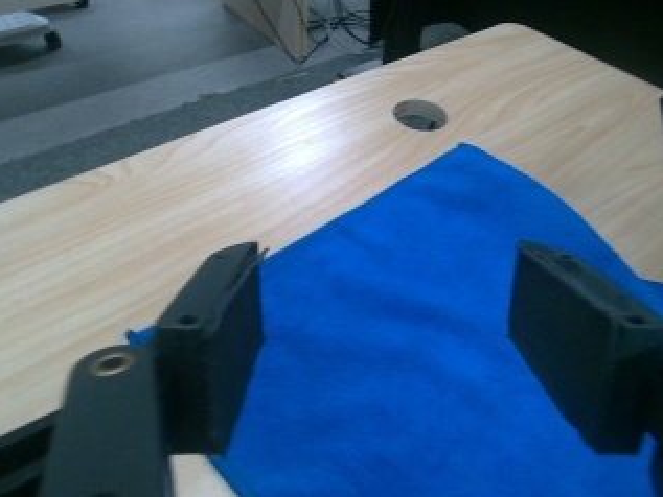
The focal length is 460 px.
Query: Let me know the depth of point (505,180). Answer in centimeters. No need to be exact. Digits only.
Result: 34
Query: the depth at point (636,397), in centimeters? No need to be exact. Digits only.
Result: 7
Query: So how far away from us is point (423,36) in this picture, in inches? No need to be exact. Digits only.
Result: 59
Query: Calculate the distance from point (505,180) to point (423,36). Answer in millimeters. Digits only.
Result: 1343
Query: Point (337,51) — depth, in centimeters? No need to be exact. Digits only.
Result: 165
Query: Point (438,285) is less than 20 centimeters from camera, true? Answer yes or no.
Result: no
